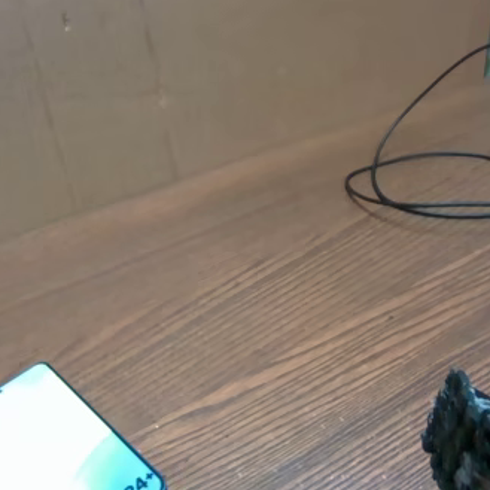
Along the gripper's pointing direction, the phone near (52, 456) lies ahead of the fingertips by 0.134 meters.
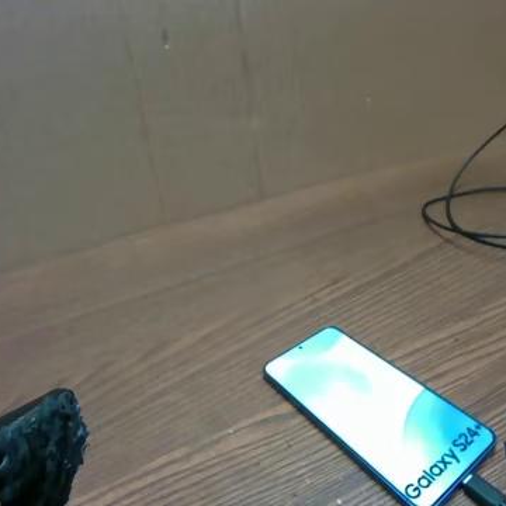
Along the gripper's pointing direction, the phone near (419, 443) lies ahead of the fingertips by 0.129 meters.
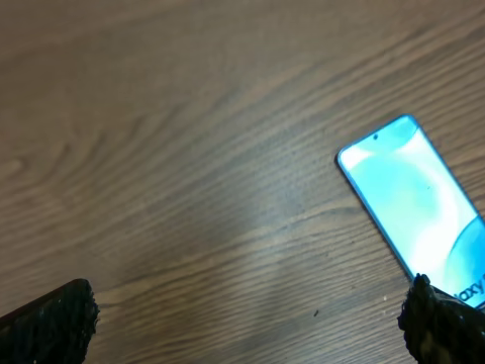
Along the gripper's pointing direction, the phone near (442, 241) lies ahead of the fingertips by 0.138 meters.
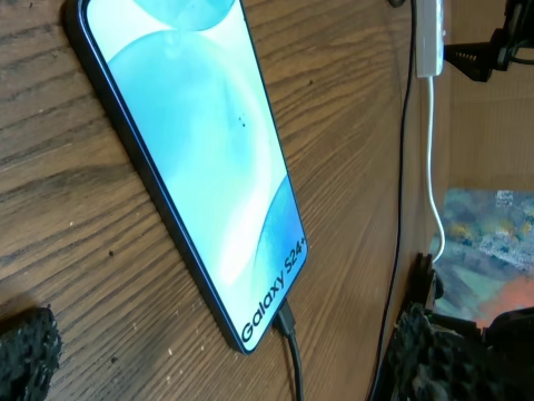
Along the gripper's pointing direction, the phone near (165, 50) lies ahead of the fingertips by 0.051 meters.
